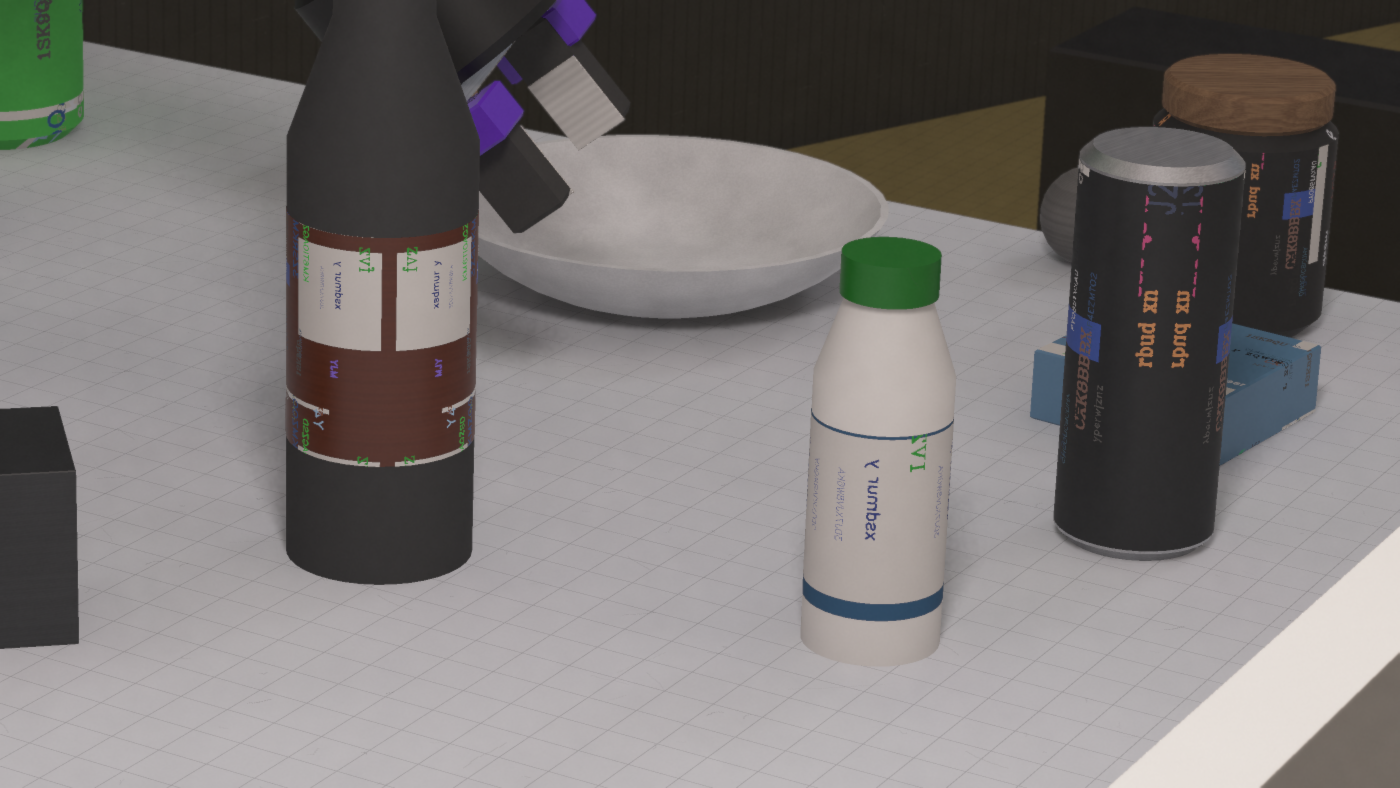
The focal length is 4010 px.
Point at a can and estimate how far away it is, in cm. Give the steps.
Position in the image: (1148, 342)
Edges: (1129, 559), (1165, 128)
Size in pixels = sqrt((1165 - 1129)^2 + (559 - 128)^2) = 433 px
Physical size ≈ 14.0 cm
Depth = focal length * physical size / size in pixels = 4010 * 14.0 / 433 = 129.7 cm
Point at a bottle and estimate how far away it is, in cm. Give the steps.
Position in the image: (879, 462)
Edges: (868, 665), (892, 237)
Size in pixels = sqrt((892 - 868)^2 + (665 - 237)^2) = 429 px
Physical size ≈ 13.1 cm
Depth = focal length * physical size / size in pixels = 4010 * 13.1 / 429 = 122.4 cm
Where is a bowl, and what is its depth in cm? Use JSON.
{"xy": [684, 226], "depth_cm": 160.4}
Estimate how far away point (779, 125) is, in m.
4.951
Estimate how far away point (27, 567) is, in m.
1.201
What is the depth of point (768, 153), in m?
1.613
